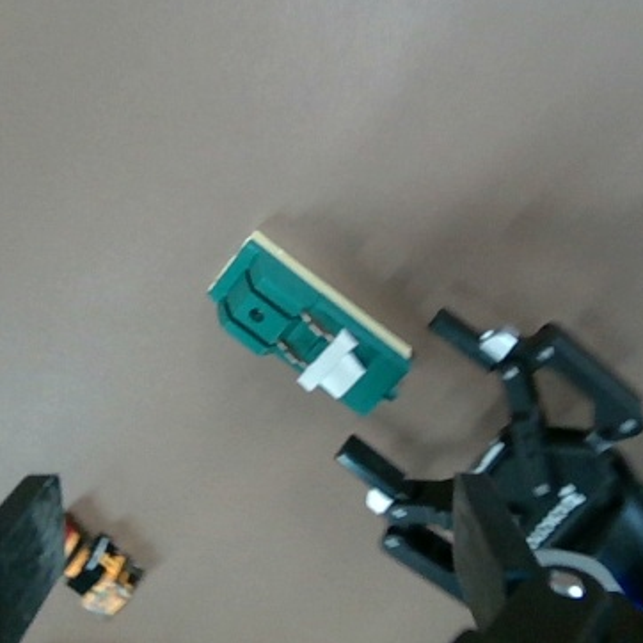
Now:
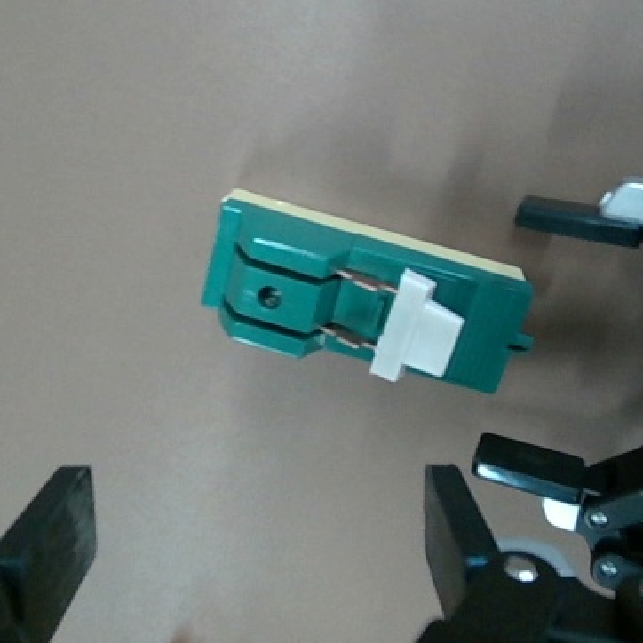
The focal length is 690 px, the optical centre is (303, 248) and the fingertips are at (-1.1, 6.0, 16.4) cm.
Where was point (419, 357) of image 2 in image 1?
[330, 382]
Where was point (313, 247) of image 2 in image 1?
[293, 294]
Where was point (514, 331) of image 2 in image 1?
[390, 387]
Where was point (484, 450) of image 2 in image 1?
[347, 446]
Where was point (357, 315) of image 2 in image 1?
[302, 342]
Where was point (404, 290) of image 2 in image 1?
[337, 341]
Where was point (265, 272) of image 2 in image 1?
[259, 300]
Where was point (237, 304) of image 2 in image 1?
[234, 310]
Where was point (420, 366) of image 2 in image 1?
[328, 388]
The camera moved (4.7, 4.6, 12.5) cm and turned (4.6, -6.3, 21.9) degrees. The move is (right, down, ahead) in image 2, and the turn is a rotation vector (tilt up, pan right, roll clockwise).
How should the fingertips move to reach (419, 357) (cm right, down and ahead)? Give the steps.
Match in image 1: (330, 382)
Lens distortion: small
With the camera's turn undone = (330, 382) rotated by (-4.6, 6.3, -21.9) degrees = (467, 406)
Shift in y = 406 - 357 = 49 px
Pixels from centre = 406 - 248 = 158 px
Depth = (focal length × move down - pixels from centre × move ahead) / shift = (690 × 4.6 - 158 × 12.5) / 49 = (3174 - 1975) / 49 = 1199 / 49 = 24.5 cm
Right of the camera = (x - centre x) × depth / focal length = (419 - 303) × 24.5 / 690 = 4.1 cm
Down from the camera = (y - centre y) × depth / focal length = (357 - 248) × 24.5 / 690 = 3.9 cm
From the fingertips = (right, down, depth) - fingertips = (4.1, 3.9, 24.5) - (-1.1, 6.0, 16.4) = (5.2, -2.1, 8.1) cm
Between the fingers? no
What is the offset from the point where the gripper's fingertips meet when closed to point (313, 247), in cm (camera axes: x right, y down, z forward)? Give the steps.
Match in image 1: (293, 294)
Lens distortion: small
With the camera's turn undone = (293, 294) rotated by (-4.6, 6.3, -21.9) degrees = (396, 335)
Shift in y = 335 - 247 = 88 px
Pixels from centre = 335 - 248 = 87 px
Depth = (focal length × move down - pixels from centre × move ahead) / shift = (690 × 4.6 - 87 × 12.5) / 88 = (3174 - 1087.5) / 88 = 2086.5 / 88 = 23.7 cm
Right of the camera = (x - centre x) × depth / focal length = (313 - 303) × 23.7 / 690 = 0.3 cm
Down from the camera = (y - centre y) × depth / focal length = (247 - 248) × 23.7 / 690 = 0.0 cm
From the fingertips = (right, down, depth) - fingertips = (0.3, 0.0, 23.7) - (-1.1, 6.0, 16.4) = (1.4, -6.0, 7.3) cm
Between the fingers? no
